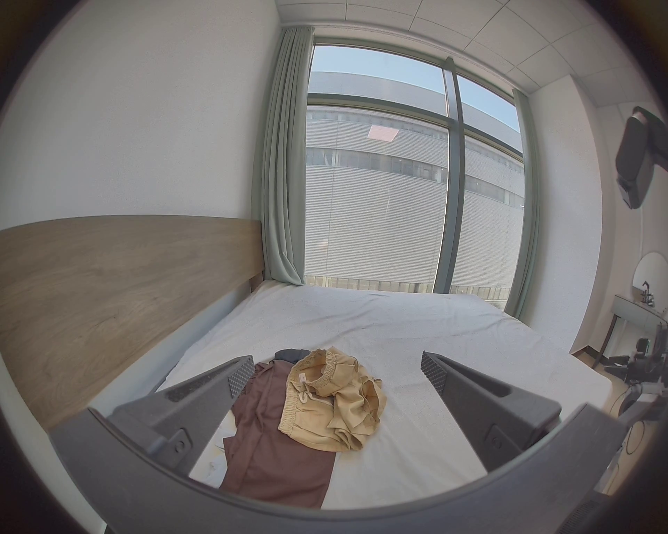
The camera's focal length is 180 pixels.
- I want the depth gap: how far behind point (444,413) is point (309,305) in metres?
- 0.68 metres
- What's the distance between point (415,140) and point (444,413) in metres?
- 1.92 metres
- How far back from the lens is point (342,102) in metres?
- 1.24 metres
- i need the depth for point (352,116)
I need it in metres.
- 1.31 metres
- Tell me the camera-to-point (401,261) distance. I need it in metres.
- 1.57 metres
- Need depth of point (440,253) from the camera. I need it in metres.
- 1.57 metres
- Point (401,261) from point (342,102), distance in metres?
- 1.53 metres
